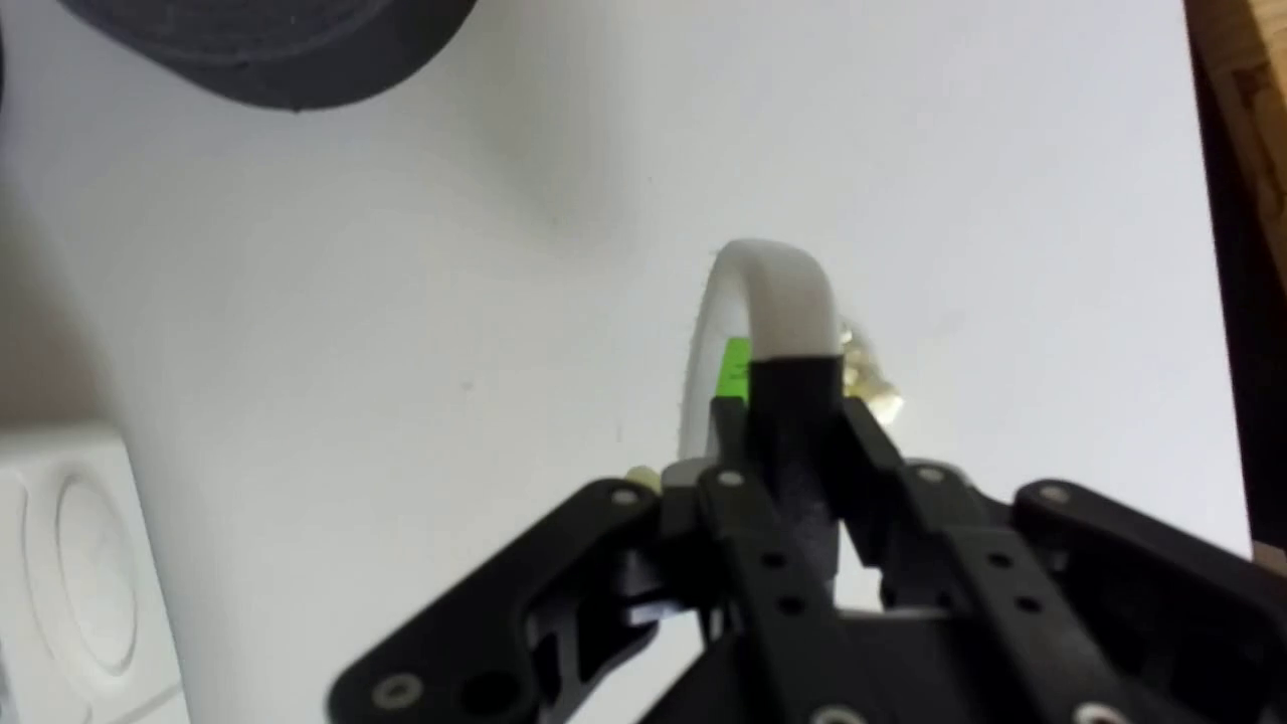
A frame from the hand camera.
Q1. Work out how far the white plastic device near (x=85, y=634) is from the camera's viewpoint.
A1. The distance between the lens and the white plastic device near (x=85, y=634) is 22.8 cm.

